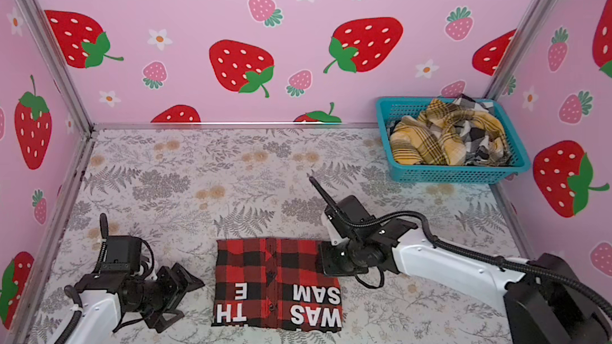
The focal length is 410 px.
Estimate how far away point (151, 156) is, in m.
1.156
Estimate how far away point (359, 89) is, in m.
1.171
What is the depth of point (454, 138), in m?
1.070
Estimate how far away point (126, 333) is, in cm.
85.6
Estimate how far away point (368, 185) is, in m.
1.098
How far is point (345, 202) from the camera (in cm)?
71.4
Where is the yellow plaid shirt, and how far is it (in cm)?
(466, 131), 107.0 cm
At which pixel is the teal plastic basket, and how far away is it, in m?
(389, 109), 1.174 m
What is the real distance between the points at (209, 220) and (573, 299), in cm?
74.0
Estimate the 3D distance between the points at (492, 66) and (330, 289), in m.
0.759
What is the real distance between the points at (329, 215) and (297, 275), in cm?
21.7
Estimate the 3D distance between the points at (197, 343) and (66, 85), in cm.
75.9
